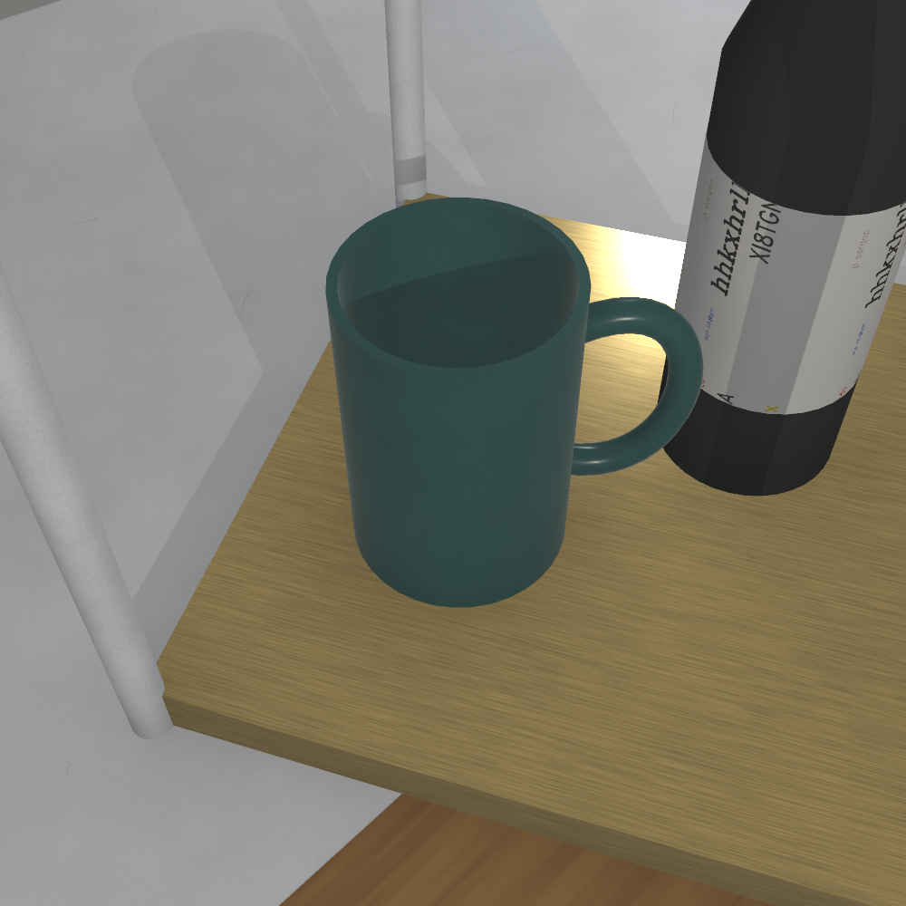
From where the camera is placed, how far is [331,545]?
0.380 metres

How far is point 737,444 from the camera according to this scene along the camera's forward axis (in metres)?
0.374

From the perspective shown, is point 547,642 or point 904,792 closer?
point 904,792

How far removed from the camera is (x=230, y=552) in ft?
1.242

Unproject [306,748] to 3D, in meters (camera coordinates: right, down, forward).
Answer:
(-0.042, 0.084, 0.342)

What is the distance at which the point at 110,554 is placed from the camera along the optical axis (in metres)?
0.295

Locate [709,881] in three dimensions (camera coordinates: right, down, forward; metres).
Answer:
(0.069, 0.116, 0.325)

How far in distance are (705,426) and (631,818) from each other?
123mm

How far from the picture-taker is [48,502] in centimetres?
26.8

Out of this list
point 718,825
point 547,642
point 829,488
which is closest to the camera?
point 718,825

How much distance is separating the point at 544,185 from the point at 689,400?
206 mm

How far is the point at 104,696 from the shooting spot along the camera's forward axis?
1.201 feet

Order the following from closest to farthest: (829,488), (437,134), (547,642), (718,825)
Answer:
(718,825), (547,642), (829,488), (437,134)

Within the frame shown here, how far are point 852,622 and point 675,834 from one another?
0.089 meters

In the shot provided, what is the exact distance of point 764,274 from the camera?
323mm

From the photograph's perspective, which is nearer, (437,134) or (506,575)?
(506,575)

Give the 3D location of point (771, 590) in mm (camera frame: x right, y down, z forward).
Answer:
(97, 42, 368)

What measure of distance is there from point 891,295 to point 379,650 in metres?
0.241

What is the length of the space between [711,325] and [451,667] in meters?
0.125

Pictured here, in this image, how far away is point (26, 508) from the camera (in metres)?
0.413

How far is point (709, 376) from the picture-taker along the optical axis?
0.361 m

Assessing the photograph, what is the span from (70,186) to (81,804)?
29.0 cm

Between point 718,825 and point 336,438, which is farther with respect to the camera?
point 336,438
